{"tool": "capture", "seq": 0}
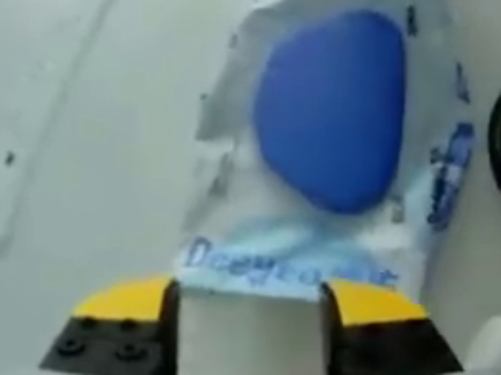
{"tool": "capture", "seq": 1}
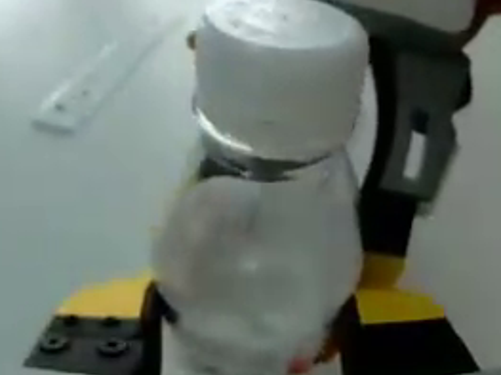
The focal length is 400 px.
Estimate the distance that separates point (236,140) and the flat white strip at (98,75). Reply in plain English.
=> The distance of point (236,140) from the flat white strip at (98,75) is about 408 mm.
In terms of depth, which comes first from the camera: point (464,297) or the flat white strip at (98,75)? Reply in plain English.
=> Of point (464,297) and the flat white strip at (98,75), the one in front from the camera's view is point (464,297).
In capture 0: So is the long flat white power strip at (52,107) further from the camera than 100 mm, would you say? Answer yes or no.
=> yes
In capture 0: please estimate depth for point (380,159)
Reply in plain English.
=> Looking through the camera, point (380,159) is about 175 mm away.
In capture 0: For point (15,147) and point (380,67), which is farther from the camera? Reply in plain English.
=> Of point (15,147) and point (380,67), the camera is farther from point (15,147).
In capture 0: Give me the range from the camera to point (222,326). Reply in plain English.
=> The z-distance from the camera to point (222,326) is 183 mm.
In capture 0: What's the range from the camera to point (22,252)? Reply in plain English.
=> Point (22,252) lies at roughly 224 mm from the camera.
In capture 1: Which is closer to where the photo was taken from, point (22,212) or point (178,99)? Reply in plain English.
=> Measured from the camera, the closer of point (22,212) and point (178,99) is point (22,212).
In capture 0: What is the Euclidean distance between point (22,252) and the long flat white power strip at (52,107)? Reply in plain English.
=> Measured point to point, point (22,252) and the long flat white power strip at (52,107) are 102 mm apart.
